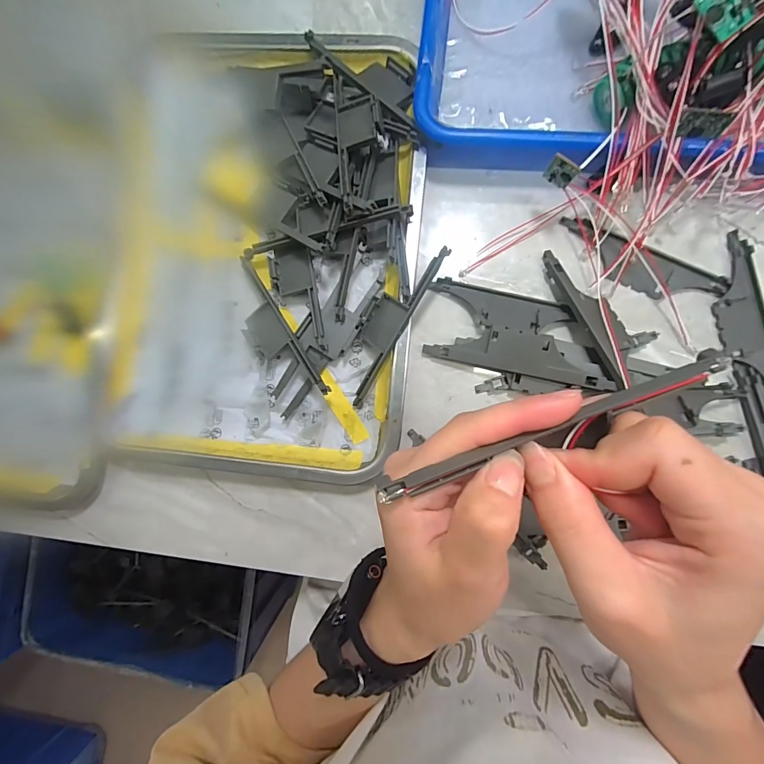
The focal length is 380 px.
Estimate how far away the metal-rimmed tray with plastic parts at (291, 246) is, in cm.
31.5
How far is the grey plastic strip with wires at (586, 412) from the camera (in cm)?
14.2
